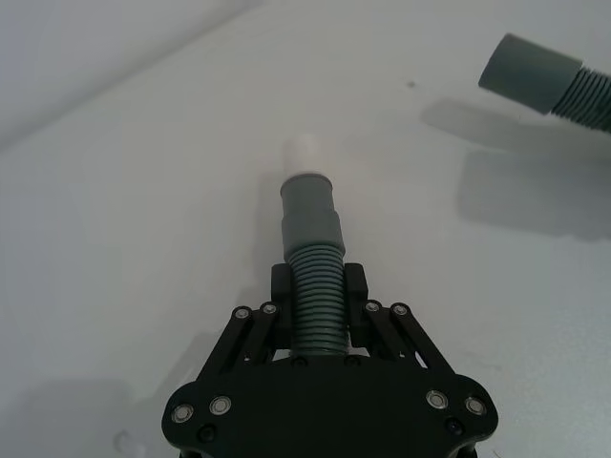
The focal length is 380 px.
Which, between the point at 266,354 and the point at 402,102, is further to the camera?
the point at 402,102

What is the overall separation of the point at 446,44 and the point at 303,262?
0.207 metres

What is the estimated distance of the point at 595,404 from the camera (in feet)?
0.468

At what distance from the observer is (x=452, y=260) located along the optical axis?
17.1cm

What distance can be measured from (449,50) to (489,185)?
0.379 feet

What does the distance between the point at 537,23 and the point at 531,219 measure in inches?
7.38

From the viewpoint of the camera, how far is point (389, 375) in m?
0.101

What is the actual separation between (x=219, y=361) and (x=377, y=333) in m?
0.051

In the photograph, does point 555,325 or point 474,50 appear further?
point 474,50

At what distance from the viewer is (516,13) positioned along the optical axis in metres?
0.285

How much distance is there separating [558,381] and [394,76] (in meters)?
0.185

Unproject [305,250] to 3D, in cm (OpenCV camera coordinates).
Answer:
(0.0, 0.7, 14.3)

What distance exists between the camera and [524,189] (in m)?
0.195

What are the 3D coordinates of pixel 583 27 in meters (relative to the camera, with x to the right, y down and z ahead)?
(0.210, -0.153, 0.280)

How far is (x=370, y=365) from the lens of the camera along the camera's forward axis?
0.105 m

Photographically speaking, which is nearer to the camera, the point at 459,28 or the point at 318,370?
the point at 318,370

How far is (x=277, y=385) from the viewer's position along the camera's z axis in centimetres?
9.5

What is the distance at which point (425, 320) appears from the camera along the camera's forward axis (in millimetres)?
156

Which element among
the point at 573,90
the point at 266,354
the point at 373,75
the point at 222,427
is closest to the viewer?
the point at 222,427

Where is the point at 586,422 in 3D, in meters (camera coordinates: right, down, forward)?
(0.106, 0.072, 0.139)

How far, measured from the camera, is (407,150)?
0.669 feet

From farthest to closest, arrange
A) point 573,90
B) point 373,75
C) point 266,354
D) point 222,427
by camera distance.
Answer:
point 373,75 → point 573,90 → point 266,354 → point 222,427

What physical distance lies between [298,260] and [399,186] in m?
0.078
